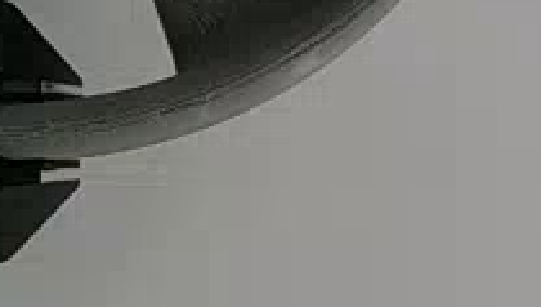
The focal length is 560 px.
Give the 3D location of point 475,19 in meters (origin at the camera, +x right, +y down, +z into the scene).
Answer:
(0.132, -0.086, 0.347)

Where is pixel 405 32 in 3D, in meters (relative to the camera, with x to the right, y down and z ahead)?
(0.085, -0.076, 0.341)

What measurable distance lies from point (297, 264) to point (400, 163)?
0.284ft

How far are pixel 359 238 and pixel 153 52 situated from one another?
162 millimetres

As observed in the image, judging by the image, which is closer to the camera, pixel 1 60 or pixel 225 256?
pixel 1 60

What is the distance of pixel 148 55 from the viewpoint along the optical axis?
1.056 feet

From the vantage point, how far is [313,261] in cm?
32.8

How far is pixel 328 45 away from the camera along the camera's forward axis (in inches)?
5.23

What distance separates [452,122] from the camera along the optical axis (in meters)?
0.342

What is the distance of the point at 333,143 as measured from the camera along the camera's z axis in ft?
1.091

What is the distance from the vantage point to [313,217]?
32.9 centimetres

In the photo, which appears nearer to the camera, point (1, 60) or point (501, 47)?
point (1, 60)

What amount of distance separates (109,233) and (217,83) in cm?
21.0

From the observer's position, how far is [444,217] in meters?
0.339

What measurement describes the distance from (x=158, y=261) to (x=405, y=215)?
5.80 inches

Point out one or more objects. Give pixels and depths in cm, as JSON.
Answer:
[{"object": "wheel", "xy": [258, 81], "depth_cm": 13.1}]

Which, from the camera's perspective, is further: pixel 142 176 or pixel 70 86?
pixel 142 176

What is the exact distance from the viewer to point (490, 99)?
1.136ft
